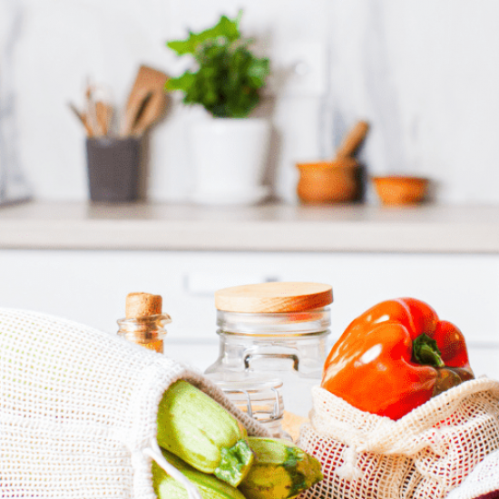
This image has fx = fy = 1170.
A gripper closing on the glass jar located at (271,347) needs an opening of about 10.2 cm.
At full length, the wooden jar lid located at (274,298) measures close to 8.5 cm.
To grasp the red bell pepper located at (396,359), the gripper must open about 7.8 cm.
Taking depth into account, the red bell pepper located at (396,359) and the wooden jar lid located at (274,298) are 10.2 cm apart.
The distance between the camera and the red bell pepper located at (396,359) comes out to 80.7 cm.
